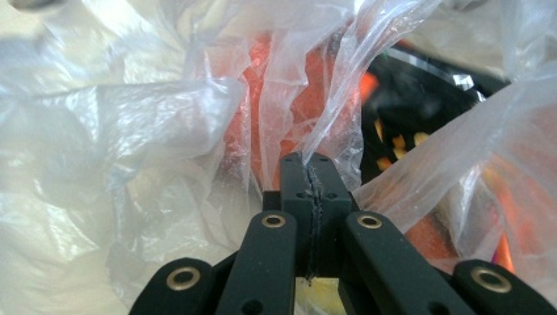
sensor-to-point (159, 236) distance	0.164m.
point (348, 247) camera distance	0.070m.
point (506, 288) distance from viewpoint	0.054m.
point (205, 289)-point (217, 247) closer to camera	Point (205, 289).
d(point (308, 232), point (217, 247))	0.095m.
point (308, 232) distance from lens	0.081m.
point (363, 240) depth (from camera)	0.066m.
